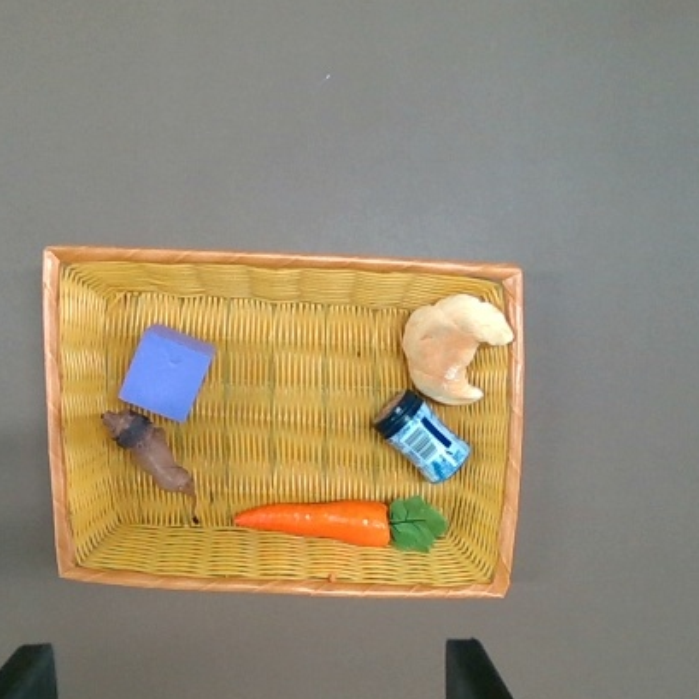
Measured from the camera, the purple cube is 21.4 in away.
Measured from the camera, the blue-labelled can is 22.3 in away.
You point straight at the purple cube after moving 3.5 in left and 2.1 in up.
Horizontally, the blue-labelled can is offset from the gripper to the right.
